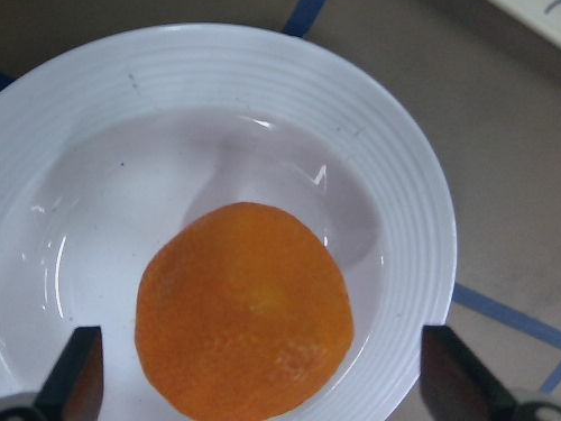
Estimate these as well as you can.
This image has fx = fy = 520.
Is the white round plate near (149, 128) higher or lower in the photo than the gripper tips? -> In the photo, the white round plate near (149, 128) appears higher than the gripper tips.
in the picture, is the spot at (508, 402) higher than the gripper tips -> No.
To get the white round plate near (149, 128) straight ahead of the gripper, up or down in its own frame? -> You'd move up.
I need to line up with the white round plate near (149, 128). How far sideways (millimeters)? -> It comes to 37 mm left.
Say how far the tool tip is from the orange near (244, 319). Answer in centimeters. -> Distance is 0.8 cm.
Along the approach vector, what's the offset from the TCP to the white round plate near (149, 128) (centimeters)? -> About 3.9 cm, forward only.
